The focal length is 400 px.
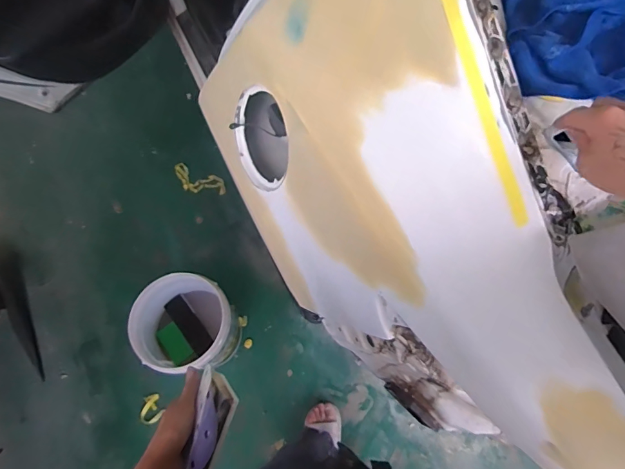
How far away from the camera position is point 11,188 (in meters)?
1.647

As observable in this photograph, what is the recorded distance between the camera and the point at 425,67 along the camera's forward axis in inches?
18.29

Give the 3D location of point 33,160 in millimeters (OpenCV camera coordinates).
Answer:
(-1175, -311, 1683)

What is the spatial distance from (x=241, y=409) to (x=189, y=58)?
4.474 feet

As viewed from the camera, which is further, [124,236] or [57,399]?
[124,236]

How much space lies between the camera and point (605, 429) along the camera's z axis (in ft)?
1.432

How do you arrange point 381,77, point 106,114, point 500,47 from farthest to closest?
1. point 106,114
2. point 381,77
3. point 500,47

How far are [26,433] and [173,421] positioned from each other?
1.238 metres

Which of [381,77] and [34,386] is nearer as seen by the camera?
[381,77]

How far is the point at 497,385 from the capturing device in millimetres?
478

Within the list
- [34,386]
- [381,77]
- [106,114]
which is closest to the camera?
[381,77]

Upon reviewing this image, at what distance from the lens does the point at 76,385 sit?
140.9 centimetres

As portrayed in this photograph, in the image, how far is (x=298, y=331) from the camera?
1444 mm

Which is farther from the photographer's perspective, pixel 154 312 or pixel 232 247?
pixel 232 247

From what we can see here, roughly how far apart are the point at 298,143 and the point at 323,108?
7.4 cm

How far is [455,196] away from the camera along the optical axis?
0.482 meters

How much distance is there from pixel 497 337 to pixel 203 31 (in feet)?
5.396

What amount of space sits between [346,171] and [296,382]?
1049 mm

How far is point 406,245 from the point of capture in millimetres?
520

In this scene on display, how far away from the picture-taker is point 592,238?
43.0 centimetres

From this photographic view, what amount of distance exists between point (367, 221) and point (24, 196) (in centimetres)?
168.4

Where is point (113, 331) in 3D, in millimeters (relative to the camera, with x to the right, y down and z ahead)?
(-734, 357, 1470)

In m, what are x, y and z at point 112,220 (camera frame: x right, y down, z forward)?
(-0.846, -0.059, 1.688)
